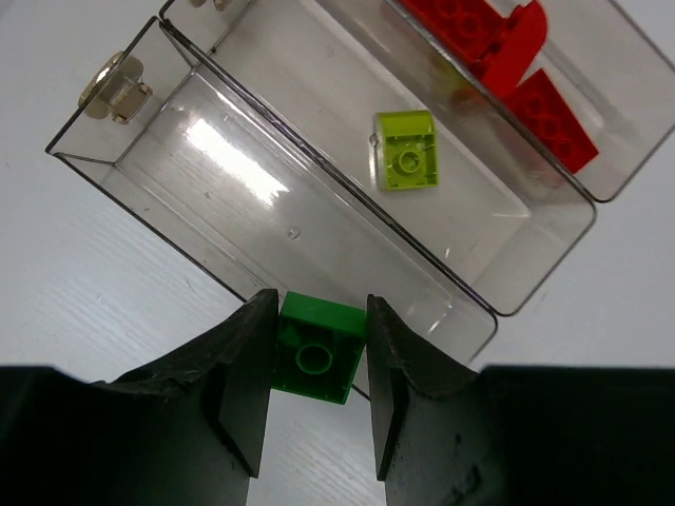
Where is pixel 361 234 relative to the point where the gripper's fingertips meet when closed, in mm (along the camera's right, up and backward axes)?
(21, 31, -117)

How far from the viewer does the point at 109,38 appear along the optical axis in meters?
0.241

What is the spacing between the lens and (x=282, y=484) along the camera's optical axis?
0.281 meters

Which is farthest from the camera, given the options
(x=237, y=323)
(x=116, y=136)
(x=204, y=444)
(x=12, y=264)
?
(x=12, y=264)

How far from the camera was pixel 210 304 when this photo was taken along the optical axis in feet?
0.863

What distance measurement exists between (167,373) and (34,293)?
0.773ft

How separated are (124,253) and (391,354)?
0.722ft

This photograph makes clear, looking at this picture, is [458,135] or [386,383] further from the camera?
[458,135]

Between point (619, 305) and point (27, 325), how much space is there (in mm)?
394

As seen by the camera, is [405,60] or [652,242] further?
[652,242]

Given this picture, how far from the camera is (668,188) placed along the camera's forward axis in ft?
0.941

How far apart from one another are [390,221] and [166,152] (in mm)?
143

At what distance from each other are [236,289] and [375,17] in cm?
18.8

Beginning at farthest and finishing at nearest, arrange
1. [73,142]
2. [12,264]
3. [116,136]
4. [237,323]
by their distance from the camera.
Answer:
1. [12,264]
2. [116,136]
3. [73,142]
4. [237,323]

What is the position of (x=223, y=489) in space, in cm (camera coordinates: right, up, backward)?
(-2.3, -4.7, -8.3)

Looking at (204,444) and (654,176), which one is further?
(654,176)

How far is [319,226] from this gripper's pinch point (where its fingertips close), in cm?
11.9

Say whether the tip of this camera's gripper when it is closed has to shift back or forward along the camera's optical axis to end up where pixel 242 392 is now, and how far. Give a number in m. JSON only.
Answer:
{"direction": "back", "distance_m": 0.055}

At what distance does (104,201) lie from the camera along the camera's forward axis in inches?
9.86

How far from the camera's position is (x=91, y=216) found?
9.86 inches

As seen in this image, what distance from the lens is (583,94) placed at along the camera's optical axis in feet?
0.893

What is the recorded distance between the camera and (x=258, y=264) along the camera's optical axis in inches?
10.34

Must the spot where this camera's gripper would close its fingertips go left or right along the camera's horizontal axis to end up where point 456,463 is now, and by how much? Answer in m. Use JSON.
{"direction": "right", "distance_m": 0.020}

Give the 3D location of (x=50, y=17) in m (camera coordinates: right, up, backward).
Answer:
(-0.166, 0.138, -0.237)

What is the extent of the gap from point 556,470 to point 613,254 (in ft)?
1.029

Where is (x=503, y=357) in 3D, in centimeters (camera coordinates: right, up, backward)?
(11.5, -7.0, -28.7)

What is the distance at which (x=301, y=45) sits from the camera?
0.250 meters
